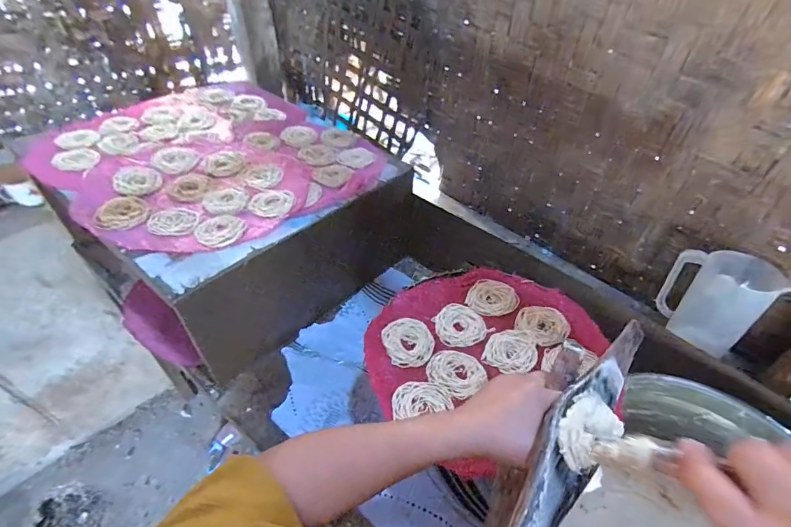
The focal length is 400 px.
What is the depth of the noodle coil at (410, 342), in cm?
57.7
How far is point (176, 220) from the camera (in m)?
0.66
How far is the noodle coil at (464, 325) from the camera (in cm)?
60.5
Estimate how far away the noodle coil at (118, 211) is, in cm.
66.6
